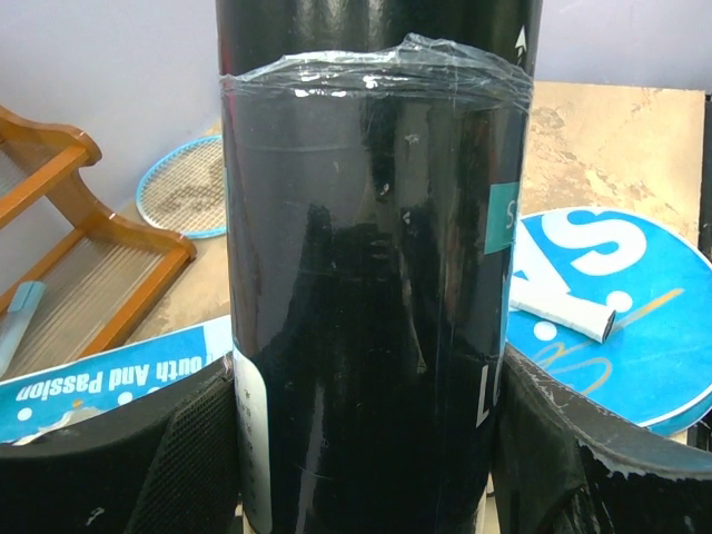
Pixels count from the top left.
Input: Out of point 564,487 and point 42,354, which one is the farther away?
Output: Point 42,354
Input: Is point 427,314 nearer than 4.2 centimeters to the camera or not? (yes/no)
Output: No
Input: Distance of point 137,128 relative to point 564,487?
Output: About 76.0 centimeters
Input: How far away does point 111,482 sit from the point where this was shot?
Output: About 7.4 centimeters
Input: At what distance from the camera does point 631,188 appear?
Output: About 49.7 centimeters
